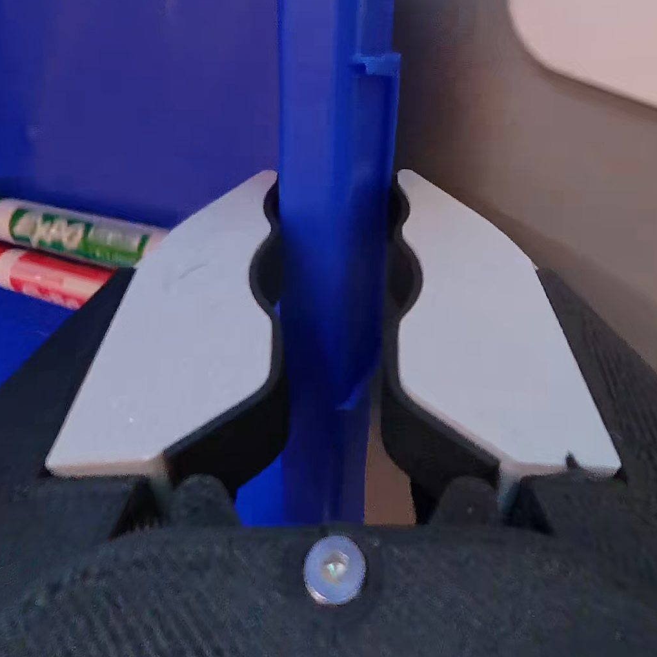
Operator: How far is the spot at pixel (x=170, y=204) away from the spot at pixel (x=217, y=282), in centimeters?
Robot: approx 9.5 centimetres
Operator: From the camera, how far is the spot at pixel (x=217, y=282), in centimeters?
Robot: It's about 9.2 centimetres away.
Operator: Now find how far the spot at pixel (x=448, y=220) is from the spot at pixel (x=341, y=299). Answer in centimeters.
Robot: They're about 2.8 centimetres apart.
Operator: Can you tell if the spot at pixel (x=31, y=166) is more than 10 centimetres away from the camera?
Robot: yep
